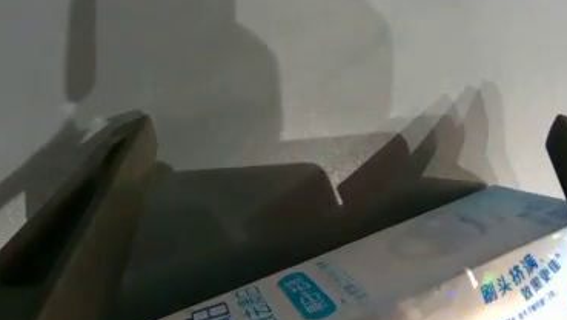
Question: Depth comparison between the spot at pixel (470, 248) and the spot at pixel (420, 28): which is farther?
Answer: spot at pixel (420, 28)

Question: What's the depth to the spot at pixel (351, 185) (centimetres)?
Answer: 15.0

Question: what's the real distance the spot at pixel (214, 197) to the spot at pixel (13, 14)
(in centimetres)
Answer: 7.0

Question: Are the camera and the spot at pixel (303, 171) separated by more than 24 centimetres? Answer yes or no.
Answer: No.

Question: What distance is the spot at pixel (13, 14) from the camera at (centimetres)?
Answer: 13.4

Question: Please report the distance between the lens and the spot at pixel (37, 143). (in centimetres)
Answer: 13.5

